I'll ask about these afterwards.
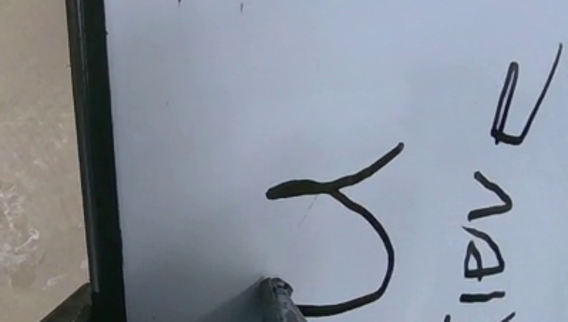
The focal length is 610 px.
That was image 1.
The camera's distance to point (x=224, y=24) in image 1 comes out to 0.134 m.
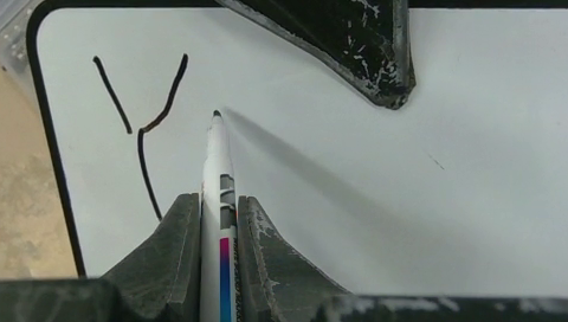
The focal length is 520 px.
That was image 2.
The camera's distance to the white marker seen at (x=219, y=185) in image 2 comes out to 0.141 m.
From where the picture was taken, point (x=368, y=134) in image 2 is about 0.179 m away.
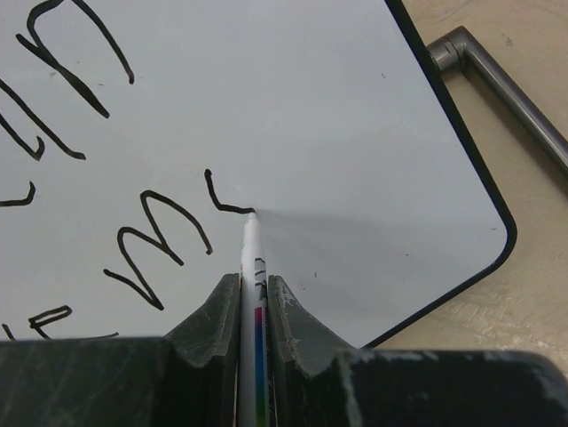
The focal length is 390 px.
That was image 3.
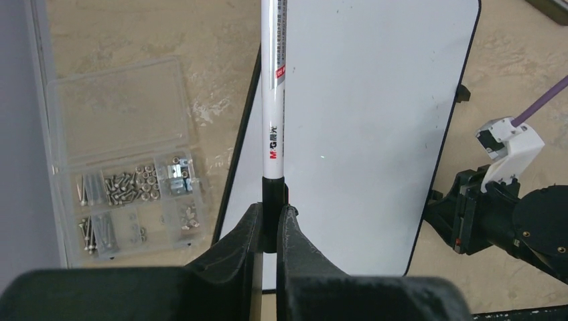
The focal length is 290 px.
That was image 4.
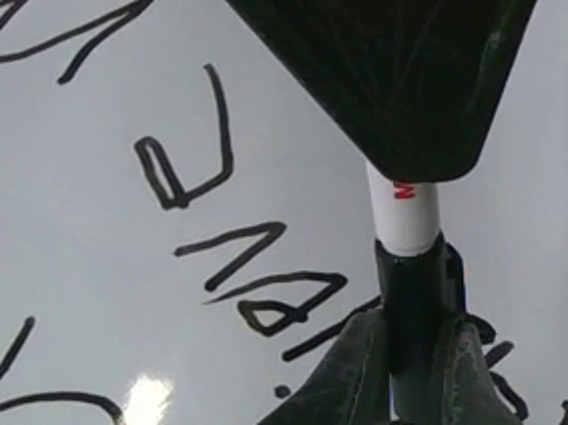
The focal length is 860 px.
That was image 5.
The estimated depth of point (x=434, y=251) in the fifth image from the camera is 0.130 m.
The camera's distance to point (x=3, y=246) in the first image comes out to 0.297 m.
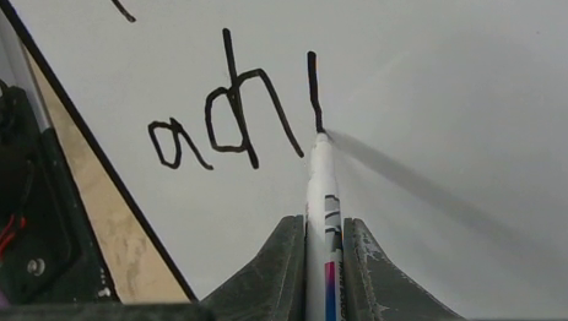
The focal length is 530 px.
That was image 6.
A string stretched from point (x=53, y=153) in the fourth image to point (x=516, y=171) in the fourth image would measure 0.625 m.
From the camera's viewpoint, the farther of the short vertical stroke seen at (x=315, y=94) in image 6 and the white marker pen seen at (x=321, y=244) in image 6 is the short vertical stroke.
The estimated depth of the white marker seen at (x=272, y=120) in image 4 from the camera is 0.126 m.
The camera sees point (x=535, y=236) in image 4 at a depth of 0.219 m.
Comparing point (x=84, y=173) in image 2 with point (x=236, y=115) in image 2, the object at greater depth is point (x=84, y=173) in image 2.
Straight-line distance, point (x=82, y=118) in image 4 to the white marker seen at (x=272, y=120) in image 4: 0.444 m.
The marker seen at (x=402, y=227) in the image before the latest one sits 0.125 m from the camera.
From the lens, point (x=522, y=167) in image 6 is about 0.169 m away.
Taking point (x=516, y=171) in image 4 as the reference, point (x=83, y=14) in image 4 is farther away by 0.127 m.
